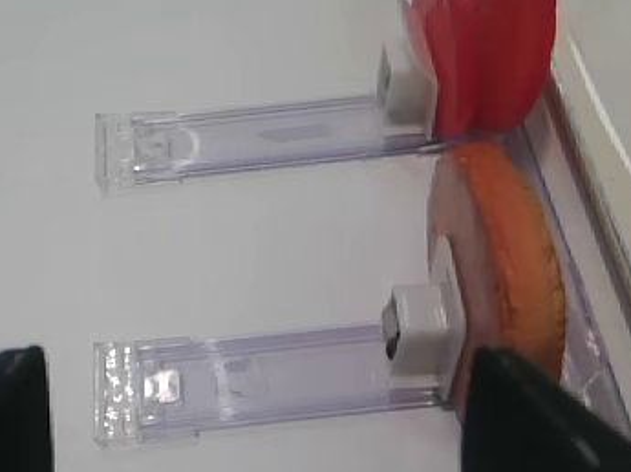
Relative to the end effector, the tomato slices located at (x=491, y=24) falls on the right.
From the fingertips, the distance to the upright bun located at (x=509, y=268) comes to 14.2 centimeters.
Projected onto the approach axis, the distance from the fingertips to the tomato slices located at (x=491, y=24) comes to 22.6 centimeters.
